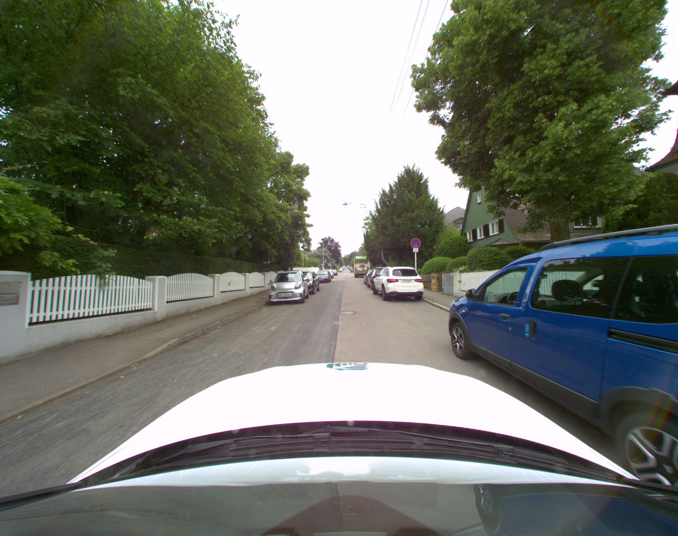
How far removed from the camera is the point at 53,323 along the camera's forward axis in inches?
201

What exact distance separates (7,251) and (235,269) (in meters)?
9.54

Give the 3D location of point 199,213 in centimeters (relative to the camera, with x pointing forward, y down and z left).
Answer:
(876, -181, 498)

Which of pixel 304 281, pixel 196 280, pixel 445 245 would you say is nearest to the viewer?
pixel 196 280

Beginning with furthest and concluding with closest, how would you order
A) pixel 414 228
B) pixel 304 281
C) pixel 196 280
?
pixel 414 228 → pixel 304 281 → pixel 196 280

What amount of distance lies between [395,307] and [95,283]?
8880mm

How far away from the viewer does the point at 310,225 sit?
2140 centimetres

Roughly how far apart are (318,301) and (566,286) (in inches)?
371

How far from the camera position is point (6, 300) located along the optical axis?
14.3 feet

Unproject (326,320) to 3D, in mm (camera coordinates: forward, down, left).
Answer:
(7522, 1567, 515)

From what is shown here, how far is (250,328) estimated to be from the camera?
23.5ft

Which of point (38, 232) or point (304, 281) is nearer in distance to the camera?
point (38, 232)

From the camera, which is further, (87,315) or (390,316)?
(390,316)

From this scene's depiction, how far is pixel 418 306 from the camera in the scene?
33.4 ft

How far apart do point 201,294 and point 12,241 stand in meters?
6.32

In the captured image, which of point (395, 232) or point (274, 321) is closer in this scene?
point (274, 321)

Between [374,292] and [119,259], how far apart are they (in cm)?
1146

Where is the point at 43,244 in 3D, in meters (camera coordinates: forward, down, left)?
(4.50, -0.39, 5.33)

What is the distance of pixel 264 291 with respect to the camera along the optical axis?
1750cm

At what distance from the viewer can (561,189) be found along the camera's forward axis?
10.5m

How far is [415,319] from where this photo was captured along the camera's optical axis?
7572mm

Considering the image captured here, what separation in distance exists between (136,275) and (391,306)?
8.56 m

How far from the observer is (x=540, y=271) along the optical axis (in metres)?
2.80
